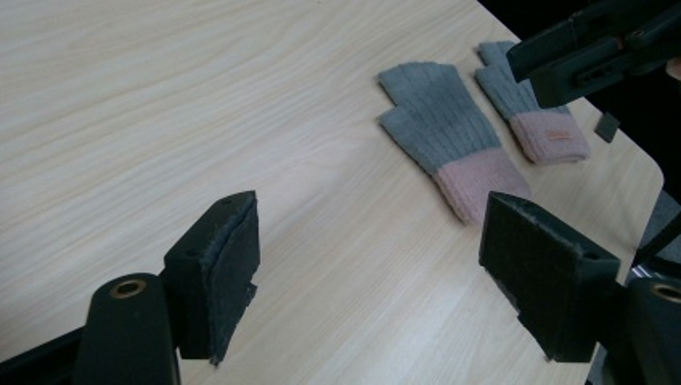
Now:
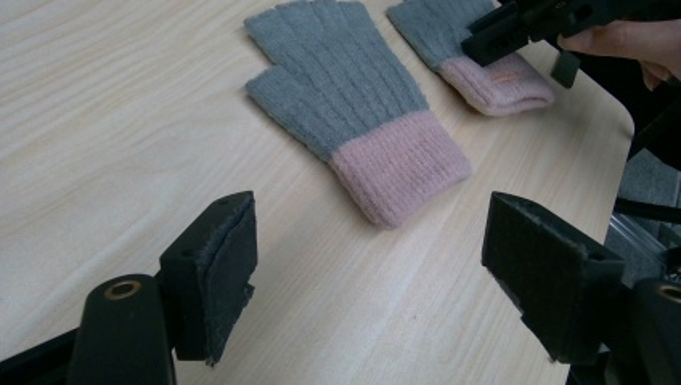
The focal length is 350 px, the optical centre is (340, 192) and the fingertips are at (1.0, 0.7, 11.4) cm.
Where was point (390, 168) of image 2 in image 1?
[475, 184]
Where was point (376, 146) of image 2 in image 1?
[467, 168]
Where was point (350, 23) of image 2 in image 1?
[447, 80]
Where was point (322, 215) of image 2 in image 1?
[426, 211]
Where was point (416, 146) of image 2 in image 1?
[494, 171]
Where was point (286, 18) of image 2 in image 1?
[405, 73]
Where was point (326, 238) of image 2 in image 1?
[428, 226]
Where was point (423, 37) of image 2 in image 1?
[500, 94]
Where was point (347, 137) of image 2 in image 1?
[447, 159]
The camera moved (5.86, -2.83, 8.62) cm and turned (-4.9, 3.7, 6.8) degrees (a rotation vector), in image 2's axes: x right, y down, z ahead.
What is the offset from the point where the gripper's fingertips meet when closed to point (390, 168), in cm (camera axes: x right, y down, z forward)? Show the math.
Match in image 1: (475, 184)
Lens distortion: small
Corrected for the turn = (475, 184) rotated by (4.9, -3.7, -6.8) degrees = (447, 140)
Shift in x = 447 - 390 = 57 px
Pixels from centre = 447 - 340 = 107 px
Depth = (focal length × move right - pixels from centre × move ahead) / shift = (350 × 5.86 - 107 × 8.62) / 57 = (2051 - 922.34) / 57 = 1128.66 / 57 = 19.8 cm
Right of the camera = (x - centre x) × depth / focal length = (390 - 340) × 19.8 / 350 = 2.8 cm
Down from the camera = (y - centre y) × depth / focal length = (168 - 192) × 19.8 / 350 = -1.4 cm
From the fingertips = (right, down, depth) - fingertips = (2.8, -1.4, 19.8) - (1.0, 0.7, 11.4) = (1.8, -2.1, 8.4) cm
Between the fingers? no
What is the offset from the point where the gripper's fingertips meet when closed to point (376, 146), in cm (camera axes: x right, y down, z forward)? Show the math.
Match in image 1: (467, 168)
Lens distortion: small
Corrected for the turn = (467, 168) rotated by (4.9, -3.7, -6.8) degrees = (438, 125)
Shift in x = 438 - 376 = 62 px
Pixels from centre = 438 - 340 = 98 px
Depth = (focal length × move right - pixels from centre × move ahead) / shift = (350 × 5.86 - 98 × 8.62) / 62 = (2051 - 844.76) / 62 = 1206.24 / 62 = 19.5 cm
Right of the camera = (x - centre x) × depth / focal length = (376 - 340) × 19.5 / 350 = 2.0 cm
Down from the camera = (y - centre y) × depth / focal length = (146 - 192) × 19.5 / 350 = -2.6 cm
From the fingertips = (right, down, depth) - fingertips = (2.0, -2.6, 19.5) - (1.0, 0.7, 11.4) = (1.0, -3.3, 8.1) cm
Between the fingers? no
